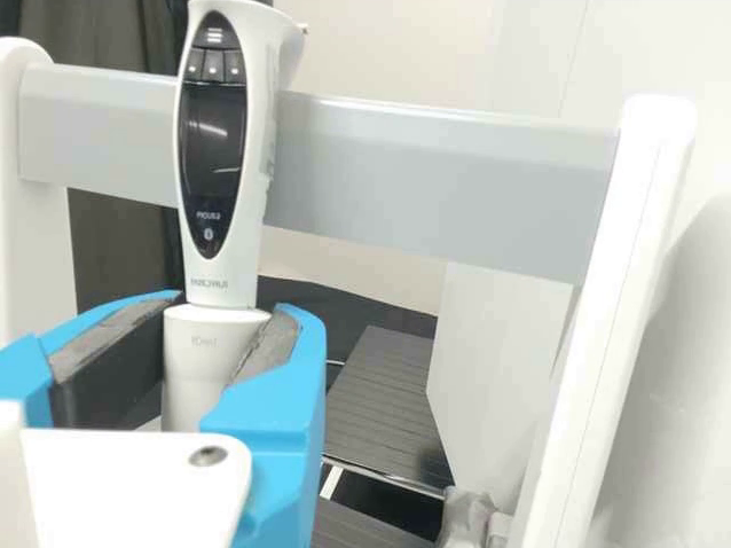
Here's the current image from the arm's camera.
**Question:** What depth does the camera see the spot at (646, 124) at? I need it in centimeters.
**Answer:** 15.1 cm

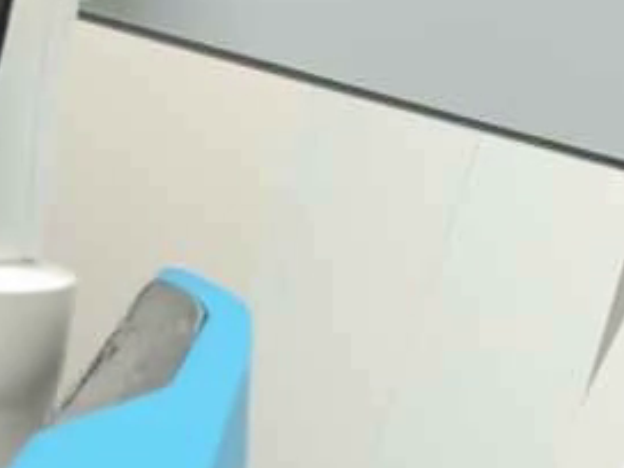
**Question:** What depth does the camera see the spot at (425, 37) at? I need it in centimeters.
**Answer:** 19.1 cm

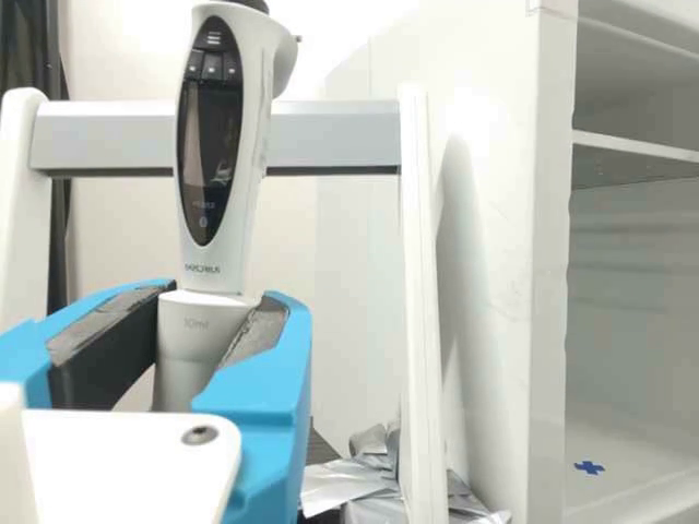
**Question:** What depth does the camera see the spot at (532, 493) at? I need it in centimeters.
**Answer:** 30.3 cm

